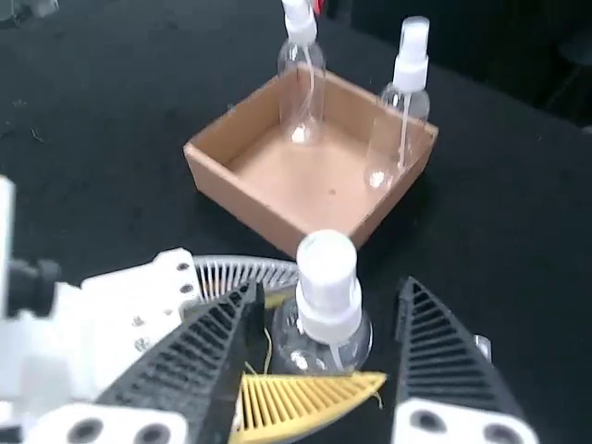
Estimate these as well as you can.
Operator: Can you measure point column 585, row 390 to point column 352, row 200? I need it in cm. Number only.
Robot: 20.7
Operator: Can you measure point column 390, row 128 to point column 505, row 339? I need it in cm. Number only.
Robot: 16.8
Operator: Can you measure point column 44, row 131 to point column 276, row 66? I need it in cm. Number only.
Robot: 23.9
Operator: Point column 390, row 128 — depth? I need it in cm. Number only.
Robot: 29.8
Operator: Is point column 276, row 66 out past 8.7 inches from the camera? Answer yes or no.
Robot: yes
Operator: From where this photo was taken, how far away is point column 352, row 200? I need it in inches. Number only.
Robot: 13.9
